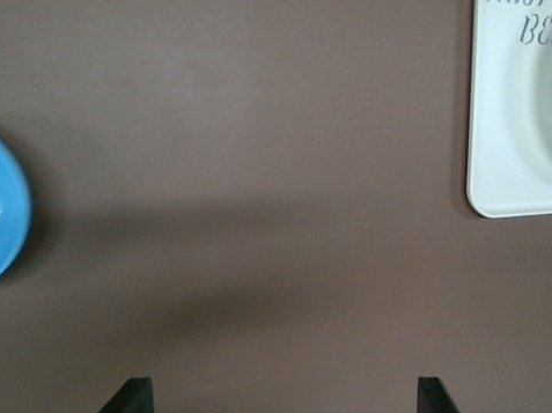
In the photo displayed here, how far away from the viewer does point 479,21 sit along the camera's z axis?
425mm

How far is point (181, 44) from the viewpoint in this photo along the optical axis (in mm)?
371

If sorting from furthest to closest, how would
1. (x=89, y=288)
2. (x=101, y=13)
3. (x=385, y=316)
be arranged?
(x=385, y=316)
(x=89, y=288)
(x=101, y=13)

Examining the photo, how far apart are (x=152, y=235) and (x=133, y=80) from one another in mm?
126

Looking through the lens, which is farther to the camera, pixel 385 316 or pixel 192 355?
pixel 385 316

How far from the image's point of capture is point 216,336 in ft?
1.353

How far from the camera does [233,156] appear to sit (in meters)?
0.393

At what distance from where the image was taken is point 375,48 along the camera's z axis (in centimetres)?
40.7

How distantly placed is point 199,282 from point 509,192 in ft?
1.096

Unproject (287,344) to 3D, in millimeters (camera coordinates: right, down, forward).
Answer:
(11, 133, 429)

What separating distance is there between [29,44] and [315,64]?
222mm

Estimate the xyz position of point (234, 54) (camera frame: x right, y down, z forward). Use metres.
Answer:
(-0.034, -0.126, 0.381)

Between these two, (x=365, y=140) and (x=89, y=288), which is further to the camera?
(x=365, y=140)

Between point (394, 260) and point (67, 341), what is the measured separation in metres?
0.303

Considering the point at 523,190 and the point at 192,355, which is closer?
the point at 192,355

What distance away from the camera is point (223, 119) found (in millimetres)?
387

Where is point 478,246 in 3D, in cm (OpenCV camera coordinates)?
(21.7, 4.3, 46.2)

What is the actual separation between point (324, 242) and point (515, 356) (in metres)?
0.284

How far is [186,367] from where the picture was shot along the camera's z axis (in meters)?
0.411

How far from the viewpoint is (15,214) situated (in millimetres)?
344

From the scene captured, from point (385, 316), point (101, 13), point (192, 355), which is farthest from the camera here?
point (385, 316)

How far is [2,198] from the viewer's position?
0.346 metres

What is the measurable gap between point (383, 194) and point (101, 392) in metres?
0.311
